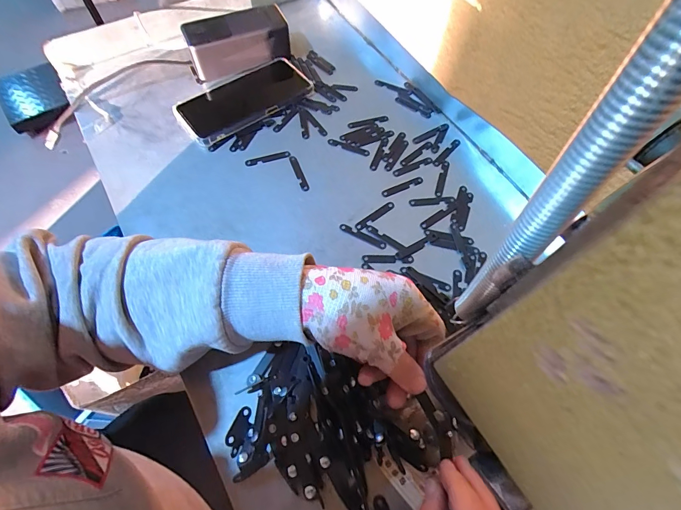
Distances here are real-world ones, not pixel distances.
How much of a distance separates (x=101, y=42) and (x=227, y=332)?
1.563 feet

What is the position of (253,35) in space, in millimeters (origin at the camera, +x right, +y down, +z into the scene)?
(-109, -274, 456)

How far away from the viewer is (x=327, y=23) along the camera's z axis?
0.544m

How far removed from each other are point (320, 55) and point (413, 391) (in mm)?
457

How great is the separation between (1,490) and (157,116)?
1.300 ft

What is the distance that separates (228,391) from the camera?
307 mm

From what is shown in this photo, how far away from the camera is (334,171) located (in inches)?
16.55

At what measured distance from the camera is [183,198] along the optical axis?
397 millimetres

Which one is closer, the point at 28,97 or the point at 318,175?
the point at 318,175

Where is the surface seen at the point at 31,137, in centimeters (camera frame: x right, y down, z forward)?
(-120.3, -45.6, 142.2)

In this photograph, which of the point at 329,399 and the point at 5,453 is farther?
the point at 329,399

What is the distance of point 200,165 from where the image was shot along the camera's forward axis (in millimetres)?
421

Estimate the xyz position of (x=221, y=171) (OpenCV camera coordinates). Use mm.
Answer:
(-136, -95, 418)

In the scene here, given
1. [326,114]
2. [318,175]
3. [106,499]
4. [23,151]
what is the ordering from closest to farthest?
1. [106,499]
2. [318,175]
3. [326,114]
4. [23,151]

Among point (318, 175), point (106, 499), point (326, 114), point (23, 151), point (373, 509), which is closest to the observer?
point (106, 499)

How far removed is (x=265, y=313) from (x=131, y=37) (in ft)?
1.542

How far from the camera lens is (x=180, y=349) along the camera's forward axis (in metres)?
0.254

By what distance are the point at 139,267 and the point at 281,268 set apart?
105 millimetres

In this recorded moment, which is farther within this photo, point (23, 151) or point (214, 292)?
point (23, 151)

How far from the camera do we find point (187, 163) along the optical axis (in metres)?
0.423

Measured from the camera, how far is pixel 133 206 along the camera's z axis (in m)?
0.388

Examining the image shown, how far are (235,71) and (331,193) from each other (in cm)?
23.2

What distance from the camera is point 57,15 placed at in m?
1.813
